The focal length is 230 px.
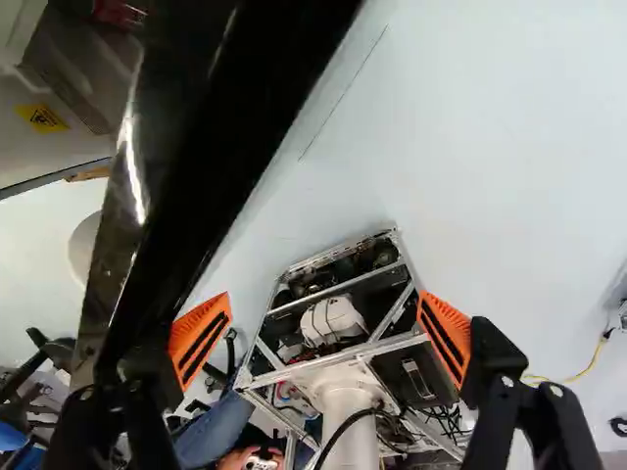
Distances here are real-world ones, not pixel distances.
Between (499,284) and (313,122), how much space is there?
104.6 centimetres

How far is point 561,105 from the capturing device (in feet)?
2.304

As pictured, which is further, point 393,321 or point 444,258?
point 444,258

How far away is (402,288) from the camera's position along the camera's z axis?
668 millimetres

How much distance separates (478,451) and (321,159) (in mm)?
854

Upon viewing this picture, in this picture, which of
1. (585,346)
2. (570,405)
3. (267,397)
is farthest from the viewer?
(585,346)

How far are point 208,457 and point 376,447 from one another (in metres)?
0.700

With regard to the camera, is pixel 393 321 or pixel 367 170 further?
pixel 367 170

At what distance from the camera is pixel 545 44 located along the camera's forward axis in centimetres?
63.1

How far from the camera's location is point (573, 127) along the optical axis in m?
0.731

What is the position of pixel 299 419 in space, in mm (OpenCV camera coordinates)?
(-80, 584, 780)

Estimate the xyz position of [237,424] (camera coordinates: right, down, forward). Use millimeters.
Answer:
(-305, 638, 826)

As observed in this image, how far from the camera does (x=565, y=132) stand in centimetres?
73.9

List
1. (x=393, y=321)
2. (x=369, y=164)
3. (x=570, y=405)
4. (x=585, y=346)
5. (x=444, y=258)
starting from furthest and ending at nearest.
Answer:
1. (x=585, y=346)
2. (x=444, y=258)
3. (x=369, y=164)
4. (x=393, y=321)
5. (x=570, y=405)

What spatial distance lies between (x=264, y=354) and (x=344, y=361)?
11.26 inches

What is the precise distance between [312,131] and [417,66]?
36.5cm

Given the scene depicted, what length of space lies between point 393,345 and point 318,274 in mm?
531

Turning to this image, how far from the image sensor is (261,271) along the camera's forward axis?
1.120 meters

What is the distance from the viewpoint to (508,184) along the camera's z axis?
83.2 centimetres

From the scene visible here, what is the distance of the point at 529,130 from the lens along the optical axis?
2.441 feet

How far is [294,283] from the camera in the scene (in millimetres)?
1007

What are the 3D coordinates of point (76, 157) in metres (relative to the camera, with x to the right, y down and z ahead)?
(-0.238, -0.085, 0.219)

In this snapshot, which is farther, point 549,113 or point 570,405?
point 549,113
